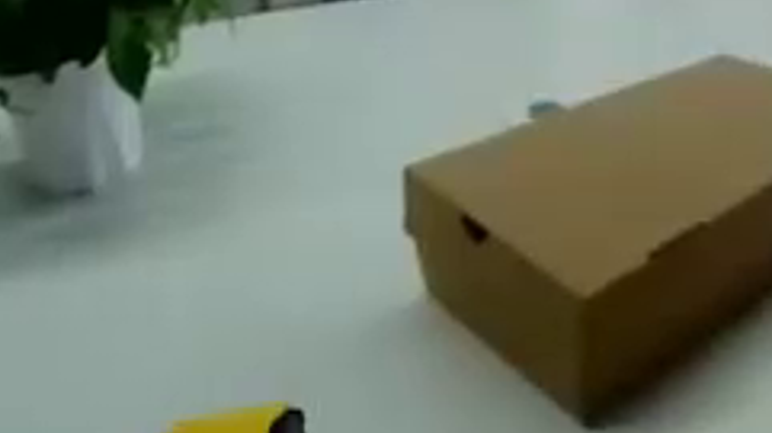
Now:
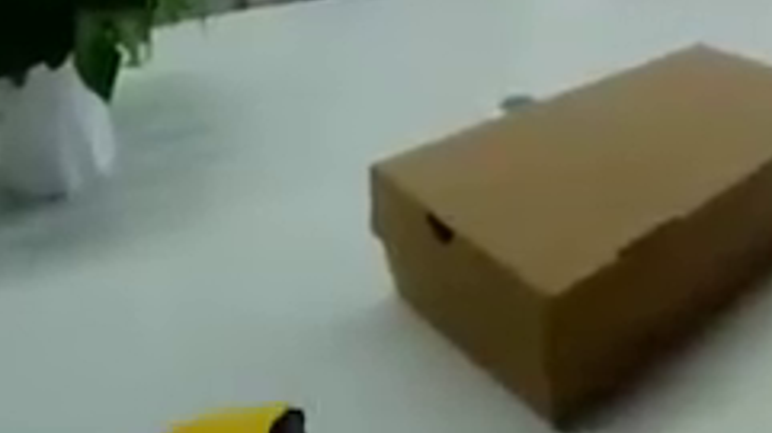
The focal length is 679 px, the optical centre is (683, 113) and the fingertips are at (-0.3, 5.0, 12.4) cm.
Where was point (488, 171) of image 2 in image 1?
[518, 175]
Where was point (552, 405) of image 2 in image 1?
[580, 402]
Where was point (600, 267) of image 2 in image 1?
[631, 270]
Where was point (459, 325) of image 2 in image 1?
[489, 324]
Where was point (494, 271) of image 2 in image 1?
[530, 272]
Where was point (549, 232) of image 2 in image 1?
[580, 235]
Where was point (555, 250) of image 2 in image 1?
[587, 252]
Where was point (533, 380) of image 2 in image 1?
[561, 378]
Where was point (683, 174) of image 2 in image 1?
[710, 180]
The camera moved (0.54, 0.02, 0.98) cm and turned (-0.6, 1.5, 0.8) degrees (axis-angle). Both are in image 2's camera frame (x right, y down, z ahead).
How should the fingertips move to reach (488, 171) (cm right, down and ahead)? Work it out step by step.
In image 1: (518, 175)
Lens distortion: too large to triangulate
Estimated depth ≈ 35.3 cm
Right of the camera ≈ -10.5 cm
Down from the camera ≈ 3.1 cm
Offset = (right, down, depth) − fingertips = (-10.5, 3.1, 35.3) − (-0.3, 5.0, 12.4) = (-10.2, -1.9, 22.9) cm
If I closed now, would that point be between the fingertips? no
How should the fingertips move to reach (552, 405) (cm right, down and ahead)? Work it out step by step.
In image 1: (580, 402)
Lens distortion: too large to triangulate
Estimated depth ≈ 29.5 cm
Right of the camera ≈ -6.2 cm
Down from the camera ≈ 13.8 cm
Offset = (right, down, depth) − fingertips = (-6.2, 13.8, 29.5) − (-0.3, 5.0, 12.4) = (-5.9, 8.8, 17.1) cm
If I closed now, would that point be between the fingertips? no
